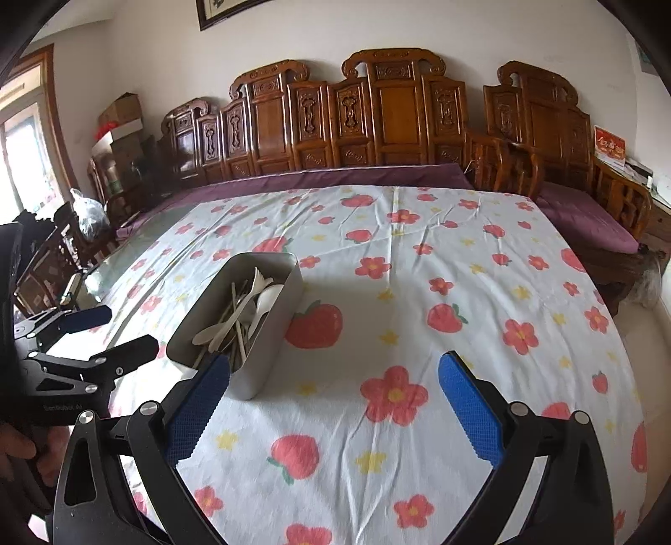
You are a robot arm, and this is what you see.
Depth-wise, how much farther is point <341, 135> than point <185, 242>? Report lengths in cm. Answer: In this image, point <341, 135> is behind point <185, 242> by roughly 57.4 centimeters.
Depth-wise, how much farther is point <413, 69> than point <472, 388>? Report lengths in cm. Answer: In this image, point <413, 69> is behind point <472, 388> by roughly 81.0 centimeters.
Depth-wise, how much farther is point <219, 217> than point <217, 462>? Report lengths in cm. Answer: In this image, point <219, 217> is behind point <217, 462> by roughly 47.4 centimeters.
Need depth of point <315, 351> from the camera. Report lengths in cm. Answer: Point <315, 351> is at a depth of 30.0 centimeters.
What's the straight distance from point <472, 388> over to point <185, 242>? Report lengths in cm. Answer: The segment joining point <472, 388> and point <185, 242> has a length of 69.6 centimeters.
